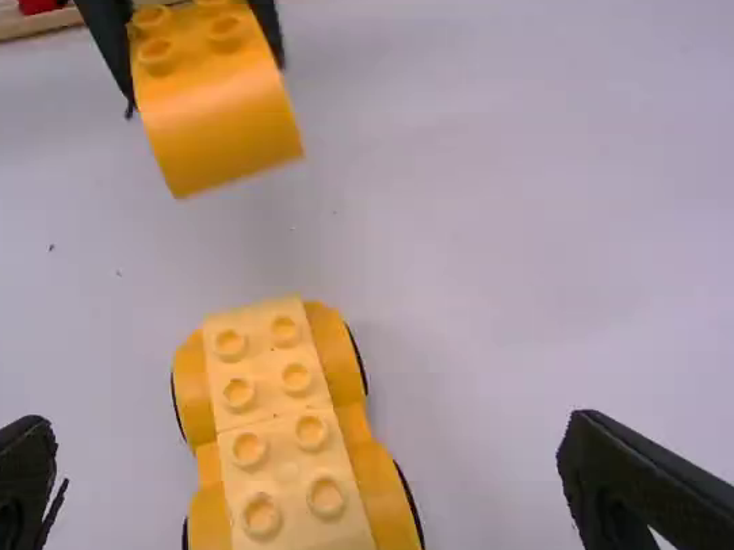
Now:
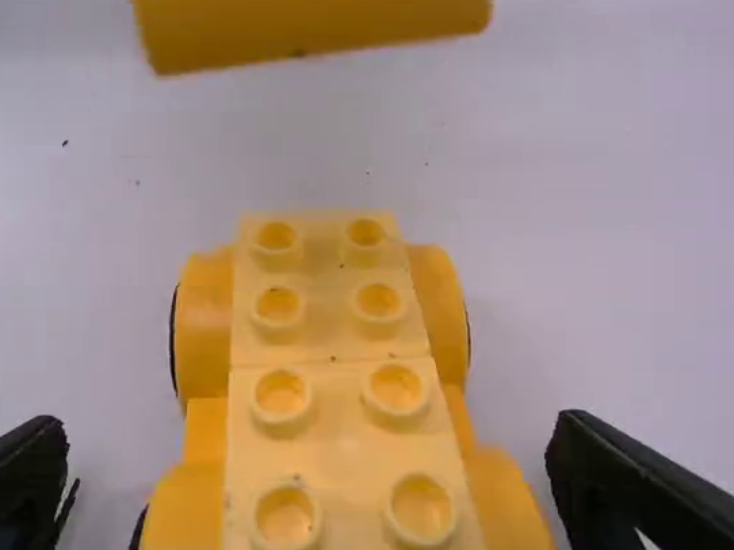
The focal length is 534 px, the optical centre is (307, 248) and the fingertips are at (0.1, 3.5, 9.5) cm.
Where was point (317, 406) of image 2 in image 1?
[268, 449]
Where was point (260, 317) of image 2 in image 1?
[227, 400]
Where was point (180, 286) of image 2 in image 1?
[174, 372]
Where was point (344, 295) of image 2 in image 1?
[275, 374]
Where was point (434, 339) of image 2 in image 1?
[334, 384]
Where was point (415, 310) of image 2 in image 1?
[318, 375]
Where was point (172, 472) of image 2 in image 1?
[196, 496]
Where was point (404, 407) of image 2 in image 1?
[315, 439]
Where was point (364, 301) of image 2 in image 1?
[287, 377]
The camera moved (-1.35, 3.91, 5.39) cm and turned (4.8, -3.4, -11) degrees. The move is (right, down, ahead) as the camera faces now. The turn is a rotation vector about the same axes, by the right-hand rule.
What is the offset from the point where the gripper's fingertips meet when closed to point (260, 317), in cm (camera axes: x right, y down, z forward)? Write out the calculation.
Same point in image 1: (227, 400)
Lens distortion: small
With the camera's turn undone = (227, 400) rotated by (-4.8, 3.4, 11) degrees = (225, 432)
Disparity in y = 432 - 317 = 115 px
Pixels from centre = 432 - 248 = 184 px
Depth = (focal length · move down - pixels from centre · move ahead) / disparity = (534 · 3.91 - 184 · 5.39) / 115 = (2087.94 - 991.76) / 115 = 1096.18 / 115 = 9.5 cm
Right of the camera = (x - centre x) · depth / focal length = (260 - 307) · 9.5 / 534 = -0.8 cm
Down from the camera = (y - centre y) · depth / focal length = (317 - 248) · 9.5 / 534 = 1.2 cm
From the fingertips = (right, down, depth) - fingertips = (-0.8, 1.2, 9.5) - (0.1, 3.5, 9.5) = (-0.9, -2.3, 0.0) cm
Would closing now pinch that exact spot? no
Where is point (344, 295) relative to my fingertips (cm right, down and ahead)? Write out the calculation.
Same point in image 1: (275, 374)
Lens distortion: small
With the camera's turn undone = (275, 374) rotated by (-4.8, 3.4, 11) degrees = (278, 416)
Disparity in y = 416 - 295 = 121 px
Pixels from centre = 416 - 248 = 168 px
Depth = (focal length · move down - pixels from centre · move ahead) / disparity = (534 · 3.91 - 168 · 5.39) / 121 = (2087.94 - 905.52) / 121 = 1182.42 / 121 = 9.8 cm
Right of the camera = (x - centre x) · depth / focal length = (344 - 307) · 9.8 / 534 = 0.7 cm
Down from the camera = (y - centre y) · depth / focal length = (295 - 248) · 9.8 / 534 = 0.9 cm
From the fingertips = (right, down, depth) - fingertips = (0.7, 0.9, 9.8) - (0.1, 3.5, 9.5) = (0.6, -2.6, 0.3) cm
Would closing now pinch that exact spot? no
